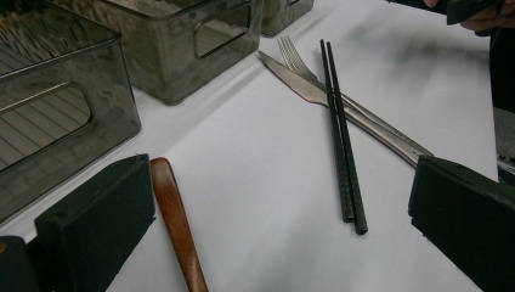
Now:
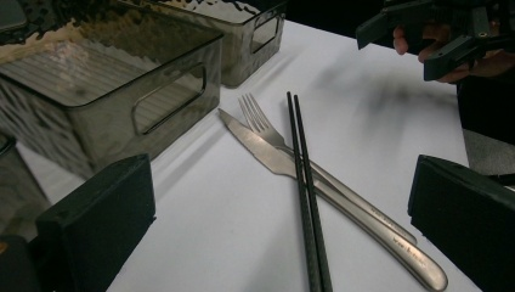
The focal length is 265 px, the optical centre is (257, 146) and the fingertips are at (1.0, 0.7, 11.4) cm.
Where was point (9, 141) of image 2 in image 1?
[116, 35]
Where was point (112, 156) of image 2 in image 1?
[177, 73]
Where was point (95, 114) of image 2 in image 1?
[169, 30]
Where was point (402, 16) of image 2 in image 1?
out of view
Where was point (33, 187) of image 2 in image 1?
[127, 92]
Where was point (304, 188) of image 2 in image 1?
[335, 114]
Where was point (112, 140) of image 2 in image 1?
[178, 57]
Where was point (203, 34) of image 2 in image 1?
out of view
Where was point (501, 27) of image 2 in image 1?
out of view
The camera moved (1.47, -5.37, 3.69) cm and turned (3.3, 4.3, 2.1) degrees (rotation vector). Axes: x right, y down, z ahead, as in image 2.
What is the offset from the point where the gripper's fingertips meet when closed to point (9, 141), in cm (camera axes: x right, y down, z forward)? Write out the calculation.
Match in image 1: (116, 35)
Lens distortion: small
With the camera's turn undone = (116, 35) rotated by (-3.3, -4.3, -2.1) degrees = (89, 54)
Disparity in y = 54 − 141 = -87 px
Pixels from centre = 54 − 146 = -92 px
Depth = (focal length × move down − pixels from centre × move ahead) ÷ disparity = (265 × (-5.37) − (-92) × 3.69) ÷ (-87) = (-1423.05 − (-339.48)) ÷ (-87) = -1083.57 ÷ (-87) = 12.5 cm
Right of the camera ≈ -11.9 cm
Down from the camera ≈ -0.2 cm
Offset = (right, down, depth) − fingertips = (-11.9, -0.2, 12.5) − (1.0, 0.7, 11.4) = (-12.9, -0.9, 1.1) cm
Would closing now pinch that exact spot? no
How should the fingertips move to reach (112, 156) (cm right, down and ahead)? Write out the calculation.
Match in image 1: (177, 73)
Lens distortion: small
With the camera's turn undone = (177, 73) rotated by (-3.3, -4.3, -2.1) degrees = (154, 91)
Disparity in y = 91 − 156 = -65 px
Pixels from centre = 91 − 146 = -55 px
Depth = (focal length × move down − pixels from centre × move ahead) ÷ disparity = (265 × (-5.37) − (-55) × 3.69) ÷ (-65) = (-1423.05 − (-202.95)) ÷ (-65) = -1220.1 ÷ (-65) = 18.8 cm
Right of the camera = (x − centre x) × depth ÷ focal length = (112 − 257) × 18.8 ÷ 265 = -10.3 cm
Down from the camera = (y − centre y) × depth ÷ focal length = (156 − 146) × 18.8 ÷ 265 = 0.7 cm
Offset = (right, down, depth) − fingertips = (-10.3, 0.7, 18.8) − (1.0, 0.7, 11.4) = (-11.3, 0.0, 7.4) cm
Would closing now pinch that exact spot? no
